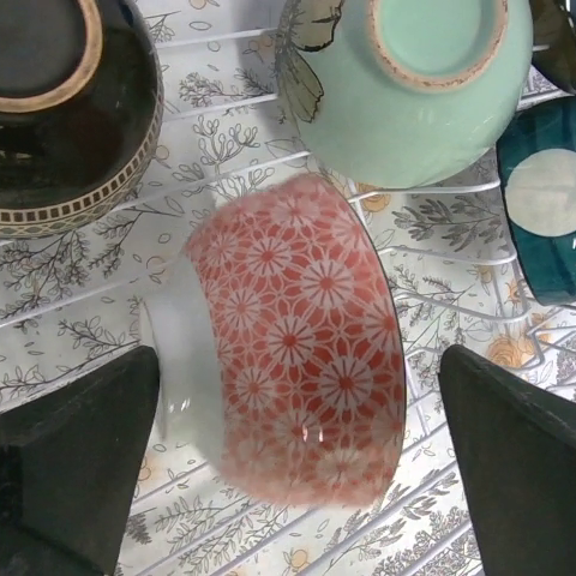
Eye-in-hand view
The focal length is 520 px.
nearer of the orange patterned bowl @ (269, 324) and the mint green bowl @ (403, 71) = orange patterned bowl
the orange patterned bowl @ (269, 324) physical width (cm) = 6
